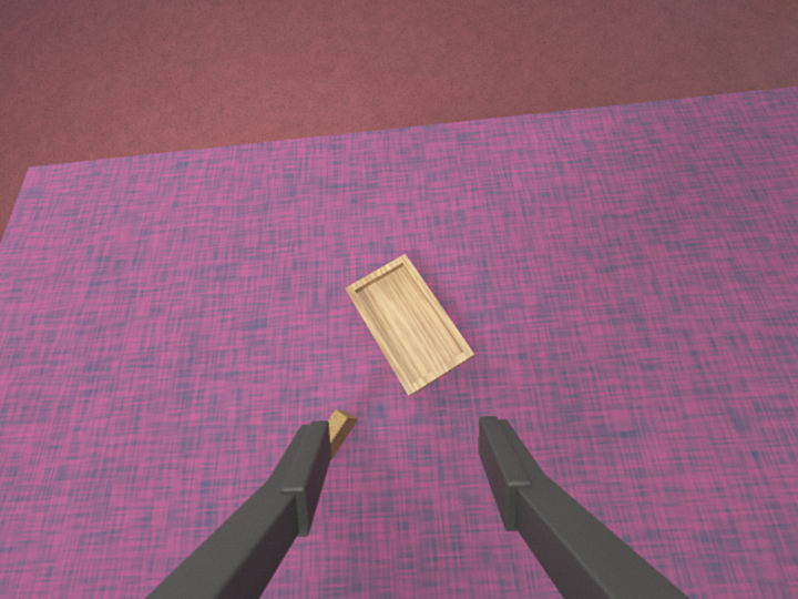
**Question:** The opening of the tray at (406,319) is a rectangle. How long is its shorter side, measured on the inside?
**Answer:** Roughly 4.9 cm.

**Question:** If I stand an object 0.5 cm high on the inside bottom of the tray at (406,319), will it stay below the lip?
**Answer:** Yep.

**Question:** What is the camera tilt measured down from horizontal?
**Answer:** Roughly 70°.

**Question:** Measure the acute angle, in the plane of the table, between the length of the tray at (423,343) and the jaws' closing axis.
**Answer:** Roughly 61°.

